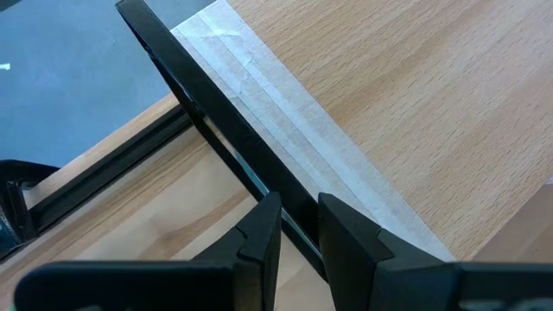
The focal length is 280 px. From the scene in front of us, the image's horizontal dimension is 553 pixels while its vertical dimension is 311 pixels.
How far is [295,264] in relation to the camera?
0.851 feet

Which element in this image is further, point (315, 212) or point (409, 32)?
point (409, 32)

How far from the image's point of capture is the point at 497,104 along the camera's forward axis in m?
0.297

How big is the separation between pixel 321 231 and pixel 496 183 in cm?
28.2

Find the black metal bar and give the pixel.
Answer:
(259, 177)

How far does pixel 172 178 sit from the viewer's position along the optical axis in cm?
27.6

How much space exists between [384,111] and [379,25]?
0.096m

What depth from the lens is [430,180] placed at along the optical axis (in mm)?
283

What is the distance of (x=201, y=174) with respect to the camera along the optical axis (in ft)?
0.910

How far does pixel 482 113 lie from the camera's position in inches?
11.63

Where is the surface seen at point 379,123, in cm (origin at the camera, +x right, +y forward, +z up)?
(10.4, 28.9, 3.6)

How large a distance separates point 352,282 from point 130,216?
258mm

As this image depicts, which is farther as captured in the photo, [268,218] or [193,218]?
[193,218]

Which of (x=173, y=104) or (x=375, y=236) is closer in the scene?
(x=375, y=236)

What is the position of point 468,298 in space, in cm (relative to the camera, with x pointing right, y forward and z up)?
(2.6, 3.7, -1.9)

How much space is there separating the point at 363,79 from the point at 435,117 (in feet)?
0.282

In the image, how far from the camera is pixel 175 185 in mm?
275

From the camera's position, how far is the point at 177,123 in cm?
26.9
